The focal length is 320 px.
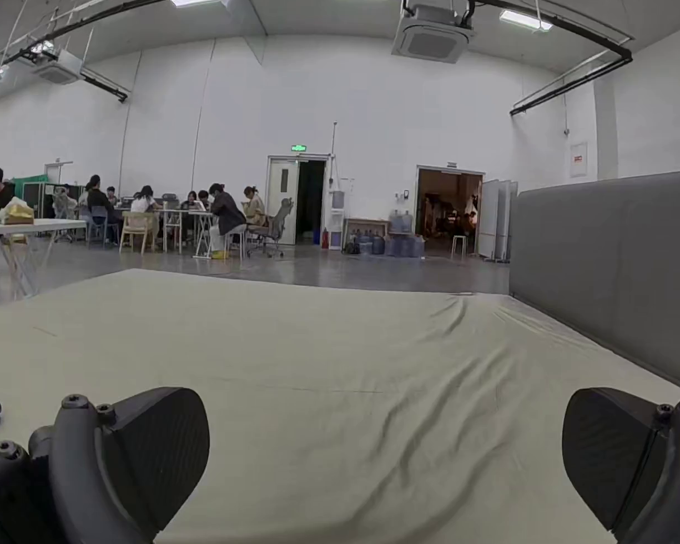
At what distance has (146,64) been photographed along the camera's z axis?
21.503ft

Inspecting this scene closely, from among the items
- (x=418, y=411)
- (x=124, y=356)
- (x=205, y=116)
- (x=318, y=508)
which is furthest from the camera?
(x=205, y=116)

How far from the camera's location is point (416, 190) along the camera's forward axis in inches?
272.57

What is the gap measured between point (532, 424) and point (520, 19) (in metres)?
7.268

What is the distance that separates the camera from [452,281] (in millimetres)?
4445

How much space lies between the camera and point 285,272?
177.83 inches

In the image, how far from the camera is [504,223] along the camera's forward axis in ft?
19.753

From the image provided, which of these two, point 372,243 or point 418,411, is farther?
point 372,243

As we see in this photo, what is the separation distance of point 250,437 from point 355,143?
7.137 m

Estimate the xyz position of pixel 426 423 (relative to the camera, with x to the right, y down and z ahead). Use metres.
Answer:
(0.138, 0.261, 0.488)

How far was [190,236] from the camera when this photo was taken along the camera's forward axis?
5.642 metres

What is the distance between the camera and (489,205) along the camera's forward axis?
6.403m

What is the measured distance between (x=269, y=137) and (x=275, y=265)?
11.882 ft

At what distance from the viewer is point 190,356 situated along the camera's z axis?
26.94 inches

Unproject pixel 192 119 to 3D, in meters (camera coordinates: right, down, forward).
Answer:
(-3.819, -3.661, 6.820)

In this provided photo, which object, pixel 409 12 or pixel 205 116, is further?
pixel 205 116

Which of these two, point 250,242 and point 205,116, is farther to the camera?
point 205,116

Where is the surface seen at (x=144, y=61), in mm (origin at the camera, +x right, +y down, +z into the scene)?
(-5831, -5612, 6541)

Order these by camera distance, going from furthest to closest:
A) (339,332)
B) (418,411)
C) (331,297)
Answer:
(331,297)
(339,332)
(418,411)

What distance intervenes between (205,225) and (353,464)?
568.0 centimetres

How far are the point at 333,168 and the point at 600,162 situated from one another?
21.226 ft

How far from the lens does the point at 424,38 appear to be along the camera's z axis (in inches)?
129.56

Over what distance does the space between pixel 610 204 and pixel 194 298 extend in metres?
1.435
